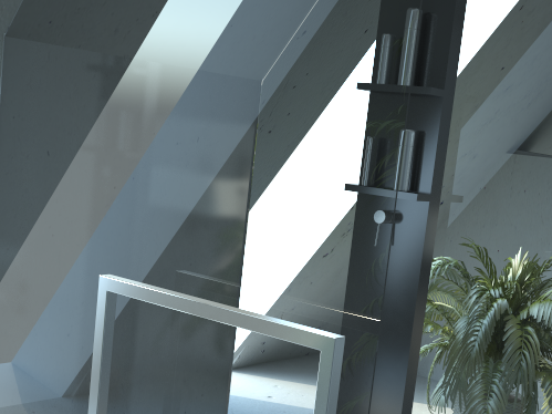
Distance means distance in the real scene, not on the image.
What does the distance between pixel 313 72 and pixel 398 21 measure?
0.20 metres

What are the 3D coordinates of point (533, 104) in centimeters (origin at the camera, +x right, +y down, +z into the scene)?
(70, -28, 268)

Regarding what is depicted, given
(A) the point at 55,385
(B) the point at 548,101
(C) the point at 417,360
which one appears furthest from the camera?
(C) the point at 417,360

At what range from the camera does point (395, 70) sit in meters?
1.77

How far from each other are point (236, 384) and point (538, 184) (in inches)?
43.9

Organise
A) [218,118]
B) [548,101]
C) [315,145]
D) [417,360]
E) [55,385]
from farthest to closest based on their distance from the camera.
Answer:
[417,360]
[548,101]
[55,385]
[218,118]
[315,145]

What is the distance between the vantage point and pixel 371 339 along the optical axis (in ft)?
5.90

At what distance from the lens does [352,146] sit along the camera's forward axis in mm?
1831

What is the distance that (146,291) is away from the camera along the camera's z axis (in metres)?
2.00

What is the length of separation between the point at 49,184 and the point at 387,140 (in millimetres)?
979

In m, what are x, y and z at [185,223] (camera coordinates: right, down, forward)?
(-0.19, 0.03, 2.11)

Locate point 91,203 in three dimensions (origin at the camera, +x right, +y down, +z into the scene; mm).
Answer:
(-431, -8, 2304)

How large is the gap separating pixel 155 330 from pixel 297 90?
635 mm

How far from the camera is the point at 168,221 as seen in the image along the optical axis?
214 cm

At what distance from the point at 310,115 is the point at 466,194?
1.03 metres

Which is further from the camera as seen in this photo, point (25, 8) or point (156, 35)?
point (25, 8)

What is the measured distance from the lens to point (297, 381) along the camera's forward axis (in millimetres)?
1907

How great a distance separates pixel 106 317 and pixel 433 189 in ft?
3.71

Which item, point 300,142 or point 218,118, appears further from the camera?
point 218,118

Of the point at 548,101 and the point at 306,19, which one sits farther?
the point at 548,101

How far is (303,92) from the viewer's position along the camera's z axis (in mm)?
1906

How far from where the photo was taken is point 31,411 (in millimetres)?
2448

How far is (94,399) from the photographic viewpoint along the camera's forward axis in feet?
6.88
